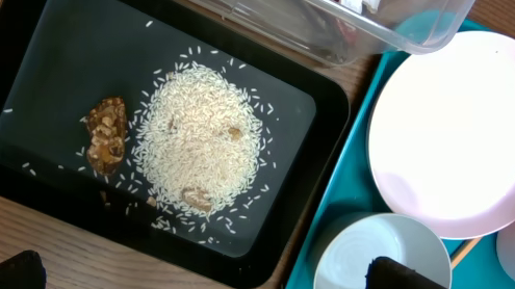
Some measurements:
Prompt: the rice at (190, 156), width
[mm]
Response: 108 mm or so.

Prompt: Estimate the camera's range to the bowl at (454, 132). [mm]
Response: 316 mm or so.

